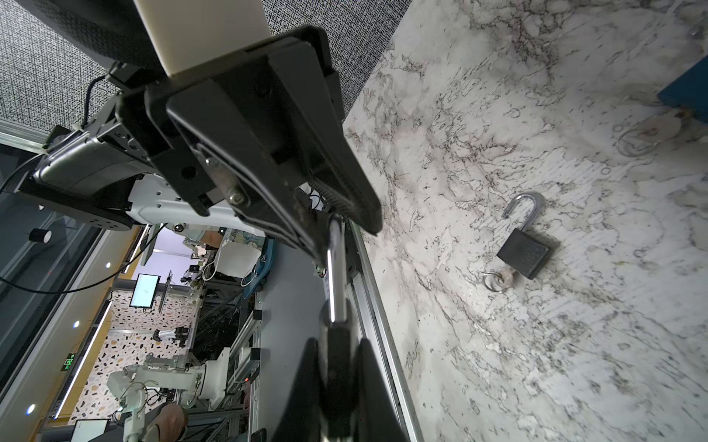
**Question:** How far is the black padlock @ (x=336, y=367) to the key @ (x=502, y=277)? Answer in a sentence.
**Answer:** The distance separating the black padlock @ (x=336, y=367) and the key @ (x=502, y=277) is roughly 20.5 cm.

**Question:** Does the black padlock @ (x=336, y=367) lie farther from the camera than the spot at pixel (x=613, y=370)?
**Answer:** Nope

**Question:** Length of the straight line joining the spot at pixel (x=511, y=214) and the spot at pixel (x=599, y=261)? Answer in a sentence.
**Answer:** Going straight from the spot at pixel (x=511, y=214) to the spot at pixel (x=599, y=261) covers 6.8 cm.

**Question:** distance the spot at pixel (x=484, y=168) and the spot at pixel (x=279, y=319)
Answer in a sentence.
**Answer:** The vector from the spot at pixel (x=484, y=168) to the spot at pixel (x=279, y=319) has a length of 58.2 cm.

